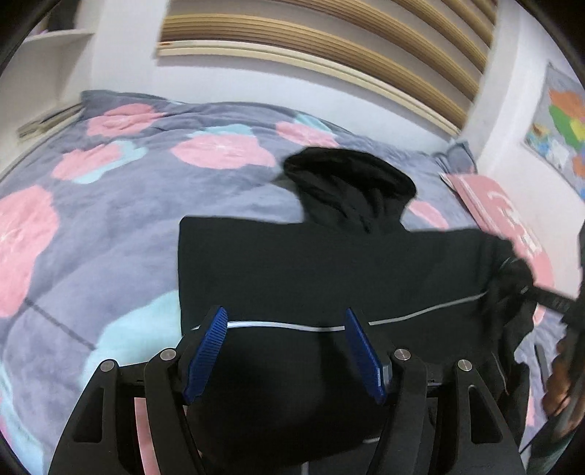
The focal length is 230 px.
The scene depth at point x=259, y=242 is 8.4 inches.
The scene depth at point x=250, y=373 is 4.9 inches.
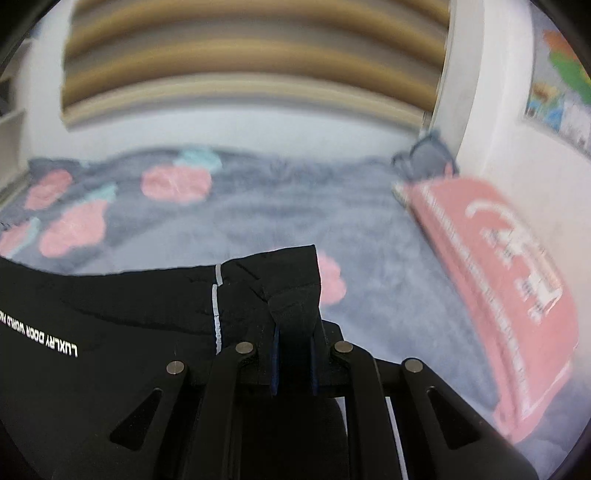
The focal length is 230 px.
The scene depth at point x=210, y=159 is 25.2 inches.
The scene depth at point x=391, y=218 is 21.8 inches.
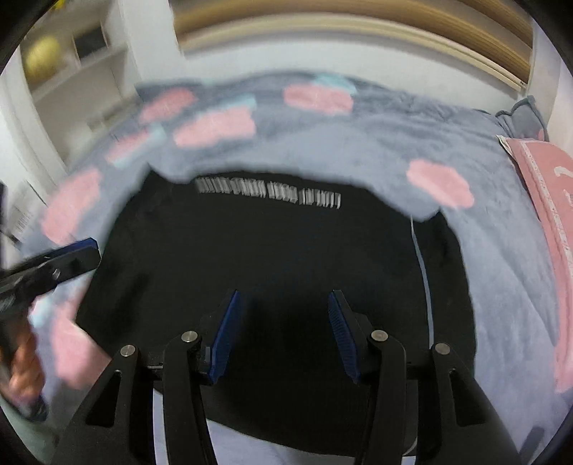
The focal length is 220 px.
The scene depth at point x=257, y=150 is 16.8 inches.
The scene depth at point x=200, y=77 is 28.0 inches.
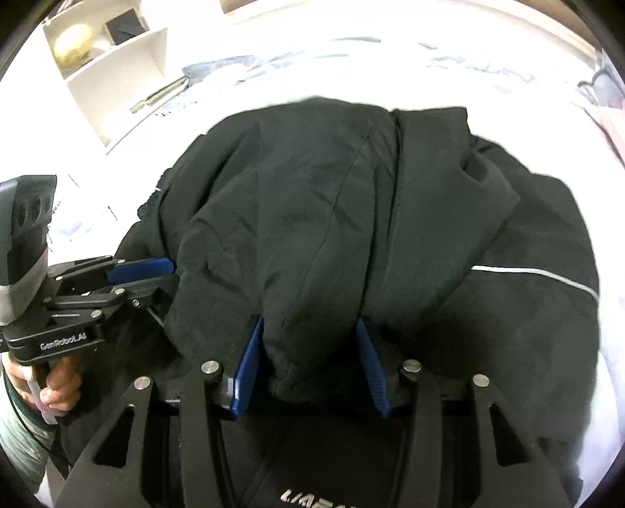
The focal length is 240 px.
The scene depth at point x=113, y=236 is 10.5 inches.
The scene depth at point x=418, y=243 is 4.8 inches.
